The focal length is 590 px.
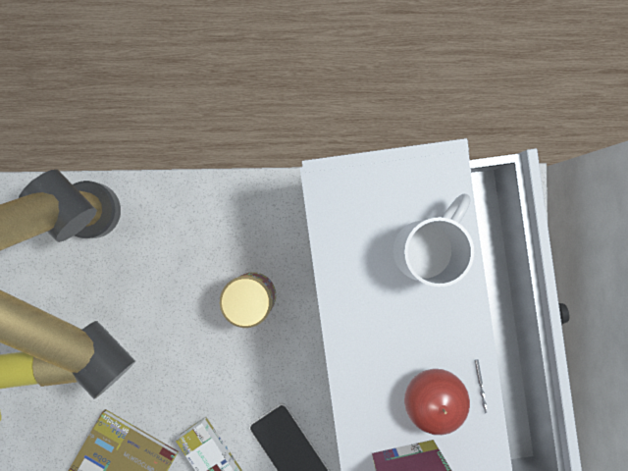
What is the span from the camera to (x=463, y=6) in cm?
187.8

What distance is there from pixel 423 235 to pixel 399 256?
6.2 cm

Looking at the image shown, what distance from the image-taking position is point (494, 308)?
2.626ft

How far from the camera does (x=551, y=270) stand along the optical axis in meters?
0.693

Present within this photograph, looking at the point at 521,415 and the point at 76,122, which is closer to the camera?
the point at 521,415

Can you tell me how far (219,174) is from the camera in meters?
0.944

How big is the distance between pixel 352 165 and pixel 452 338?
0.229 metres

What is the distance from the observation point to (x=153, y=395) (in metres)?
0.941

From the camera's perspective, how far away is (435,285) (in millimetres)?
590

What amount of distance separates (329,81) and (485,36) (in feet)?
1.695

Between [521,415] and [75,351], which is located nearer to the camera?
[75,351]

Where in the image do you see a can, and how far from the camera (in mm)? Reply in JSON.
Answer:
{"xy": [247, 299], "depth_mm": 833}

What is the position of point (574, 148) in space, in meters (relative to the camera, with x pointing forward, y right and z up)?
(1.875, 0.827, 0.276)

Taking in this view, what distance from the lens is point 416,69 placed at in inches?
73.89

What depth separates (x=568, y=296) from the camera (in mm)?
989

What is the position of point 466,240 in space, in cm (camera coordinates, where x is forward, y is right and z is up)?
(60.0, 15.5, -0.5)

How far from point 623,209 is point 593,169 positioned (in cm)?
10.8
